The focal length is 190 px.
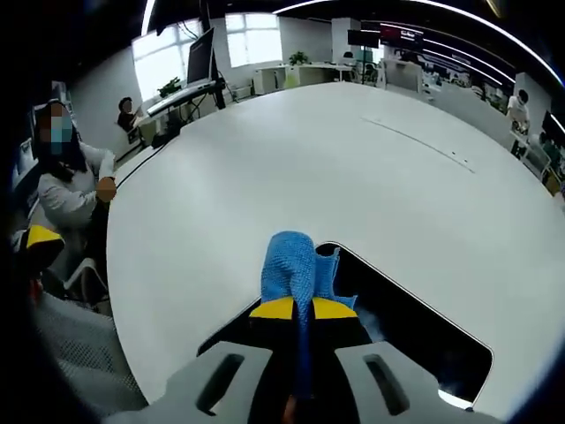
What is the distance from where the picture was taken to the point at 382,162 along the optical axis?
0.807ft

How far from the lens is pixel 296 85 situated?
10.029 ft

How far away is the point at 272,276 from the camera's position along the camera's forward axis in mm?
117

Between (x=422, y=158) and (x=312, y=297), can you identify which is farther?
(x=422, y=158)

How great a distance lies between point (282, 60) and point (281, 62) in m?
0.105

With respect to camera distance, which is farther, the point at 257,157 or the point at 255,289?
the point at 257,157

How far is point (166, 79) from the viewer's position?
2.470 metres

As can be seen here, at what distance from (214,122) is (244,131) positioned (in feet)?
0.548

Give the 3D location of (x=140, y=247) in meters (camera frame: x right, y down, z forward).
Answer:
(-0.189, 0.040, 0.173)

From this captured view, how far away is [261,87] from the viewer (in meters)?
3.733

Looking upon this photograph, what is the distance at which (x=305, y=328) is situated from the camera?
8.7 cm

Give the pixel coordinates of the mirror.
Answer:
[416,327]

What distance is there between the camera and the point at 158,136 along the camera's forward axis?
39.4cm

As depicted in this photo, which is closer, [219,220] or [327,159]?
[219,220]

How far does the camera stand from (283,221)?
18.3cm

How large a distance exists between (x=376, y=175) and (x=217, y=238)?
0.207 meters

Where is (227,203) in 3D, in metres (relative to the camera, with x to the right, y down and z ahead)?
(-0.076, -0.014, 0.208)

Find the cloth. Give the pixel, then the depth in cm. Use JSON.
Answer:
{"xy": [292, 264], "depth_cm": 11.3}

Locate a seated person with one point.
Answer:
(74, 190)

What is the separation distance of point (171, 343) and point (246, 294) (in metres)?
0.085
